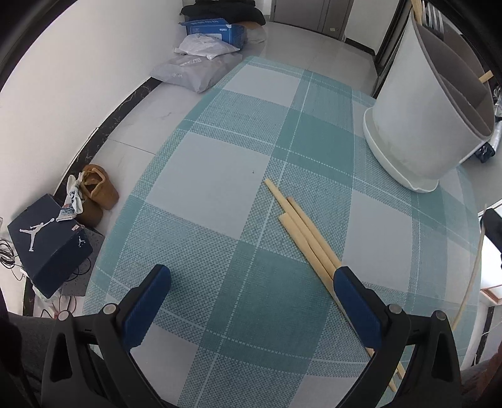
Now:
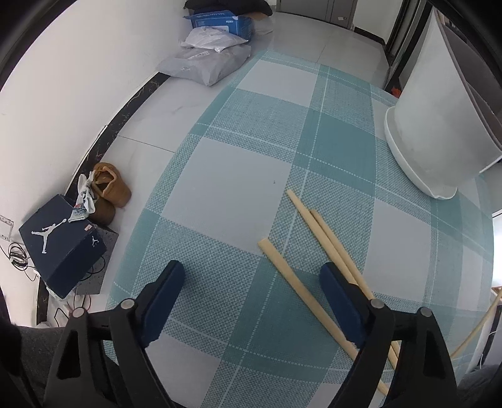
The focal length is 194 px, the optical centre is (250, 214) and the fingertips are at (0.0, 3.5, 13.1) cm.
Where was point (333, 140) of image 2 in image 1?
[312, 136]
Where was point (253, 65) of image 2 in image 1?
[240, 69]
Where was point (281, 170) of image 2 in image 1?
[260, 161]
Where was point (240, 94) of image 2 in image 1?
[226, 95]
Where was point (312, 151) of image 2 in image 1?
[291, 145]
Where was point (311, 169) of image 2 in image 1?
[289, 161]
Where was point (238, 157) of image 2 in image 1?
[221, 149]
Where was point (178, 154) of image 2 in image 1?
[165, 146]
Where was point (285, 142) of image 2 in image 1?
[265, 136]
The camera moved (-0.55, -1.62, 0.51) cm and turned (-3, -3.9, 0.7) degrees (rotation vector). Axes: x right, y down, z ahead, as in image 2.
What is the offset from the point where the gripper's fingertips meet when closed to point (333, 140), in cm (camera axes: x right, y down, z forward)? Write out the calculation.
Match in image 1: (312, 136)
Lens distortion: noticeable, but triangulation still works here
Corrected for the turn = (312, 136) rotated by (3, 3.9, -0.7) degrees = (327, 121)
Shift in y = 121 - 140 = -19 px
Pixels from centre = 121 - 214 = -93 px
Depth = (focal length · move down - pixels from centre · move ahead) / shift = (194 · (-1.62) - (-93) · 0.51) / (-19) = (-314.28 - (-47.43)) / (-19) = -266.85 / (-19) = 14.0 cm
Right of the camera ≈ 6.8 cm
Down from the camera ≈ -6.1 cm
From the fingertips = (right, down, depth) - fingertips = (6.8, -6.1, 14.0) - (0.0, 3.5, 13.1) = (6.8, -9.6, 0.9) cm
Between the fingers? no
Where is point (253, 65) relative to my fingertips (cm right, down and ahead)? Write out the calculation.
Match in image 1: (240, 69)
Lens distortion: too large to triangulate
Depth ≈ 17.8 cm
Right of the camera ≈ 0.3 cm
Down from the camera ≈ -17.6 cm
From the fingertips = (right, down, depth) - fingertips = (0.3, -17.6, 17.8) - (0.0, 3.5, 13.1) = (0.3, -21.1, 4.7) cm
Between the fingers? no
